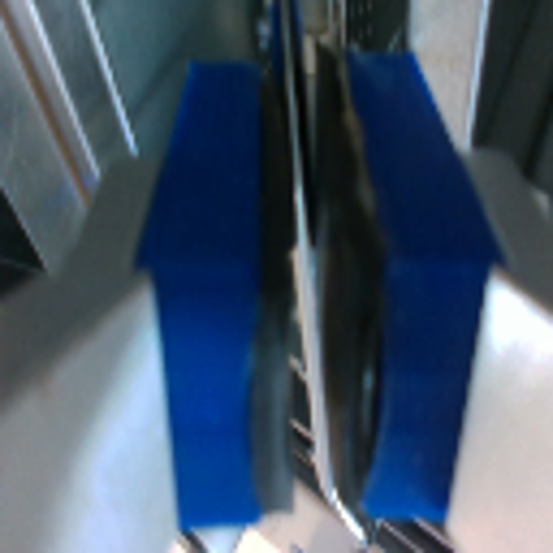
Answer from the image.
The distance from the camera to the spot at (101, 92) comes out to 13 centimeters.
The range from the camera to the spot at (166, 28) is 17 centimeters.
The depth of the spot at (153, 49) is 16 centimeters.
